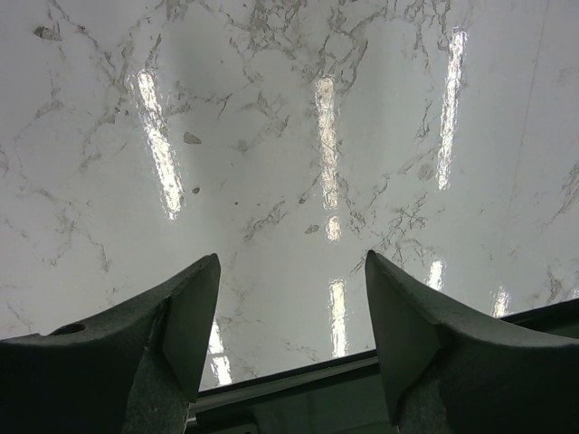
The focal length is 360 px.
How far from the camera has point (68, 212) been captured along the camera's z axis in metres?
0.219

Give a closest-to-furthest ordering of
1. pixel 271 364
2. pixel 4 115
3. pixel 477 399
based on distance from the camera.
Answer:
1. pixel 477 399
2. pixel 4 115
3. pixel 271 364

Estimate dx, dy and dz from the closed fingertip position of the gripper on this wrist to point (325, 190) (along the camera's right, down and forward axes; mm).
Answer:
(23, -38, 100)

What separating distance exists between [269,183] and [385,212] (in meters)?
0.092

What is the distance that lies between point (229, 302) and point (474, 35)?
250mm

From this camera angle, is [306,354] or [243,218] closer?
[243,218]

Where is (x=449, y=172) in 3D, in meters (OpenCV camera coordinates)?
(0.115, -0.035, 0.264)

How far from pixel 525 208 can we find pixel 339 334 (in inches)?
7.49

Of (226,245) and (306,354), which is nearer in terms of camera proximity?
(226,245)

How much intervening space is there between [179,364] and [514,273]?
1.075 feet

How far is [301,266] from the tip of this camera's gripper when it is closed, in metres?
0.124

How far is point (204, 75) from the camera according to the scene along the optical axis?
0.202 meters

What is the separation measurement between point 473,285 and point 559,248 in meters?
0.088

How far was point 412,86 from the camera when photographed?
0.755 feet

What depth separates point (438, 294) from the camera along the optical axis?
0.099 m

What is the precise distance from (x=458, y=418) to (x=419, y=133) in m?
0.209

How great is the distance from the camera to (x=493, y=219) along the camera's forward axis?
0.292m

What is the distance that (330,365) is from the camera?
0.327 metres

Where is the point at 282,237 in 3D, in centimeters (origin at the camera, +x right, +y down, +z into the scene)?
(-0.9, 1.4, 25.8)

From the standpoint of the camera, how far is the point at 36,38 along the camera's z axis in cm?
17.9

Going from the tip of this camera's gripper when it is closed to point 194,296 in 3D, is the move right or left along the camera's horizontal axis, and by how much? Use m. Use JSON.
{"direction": "left", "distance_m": 0.030}

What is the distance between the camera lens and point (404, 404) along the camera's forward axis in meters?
0.097

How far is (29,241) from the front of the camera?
0.221 m

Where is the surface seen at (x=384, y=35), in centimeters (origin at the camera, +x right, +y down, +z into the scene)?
(5.5, -11.1, 21.3)

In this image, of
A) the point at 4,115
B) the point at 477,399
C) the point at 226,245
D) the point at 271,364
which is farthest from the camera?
the point at 271,364

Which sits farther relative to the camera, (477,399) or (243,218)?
(243,218)

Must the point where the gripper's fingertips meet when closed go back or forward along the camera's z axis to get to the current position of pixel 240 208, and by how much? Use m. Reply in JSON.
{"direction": "forward", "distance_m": 0.092}
